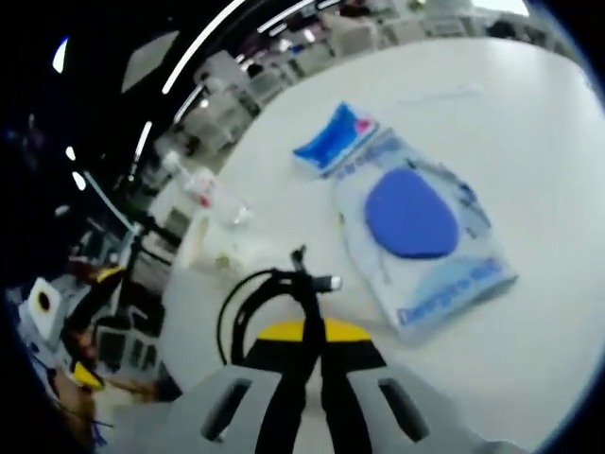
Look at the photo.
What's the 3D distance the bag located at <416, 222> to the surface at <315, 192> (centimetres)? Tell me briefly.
My estimate is 15.0 cm.
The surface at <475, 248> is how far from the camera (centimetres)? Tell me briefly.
It's about 12.0 cm away.
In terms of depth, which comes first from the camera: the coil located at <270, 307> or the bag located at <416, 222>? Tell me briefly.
The bag, by the look of it.
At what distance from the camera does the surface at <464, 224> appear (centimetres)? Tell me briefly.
I'd estimate 13.3 cm.
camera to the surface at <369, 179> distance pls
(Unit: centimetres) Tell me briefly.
Looks like 21.6 cm.
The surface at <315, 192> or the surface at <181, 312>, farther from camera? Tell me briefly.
The surface at <181, 312> sits farther back.
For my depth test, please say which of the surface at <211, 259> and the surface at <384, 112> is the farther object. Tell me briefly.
The surface at <384, 112> sits farther back.
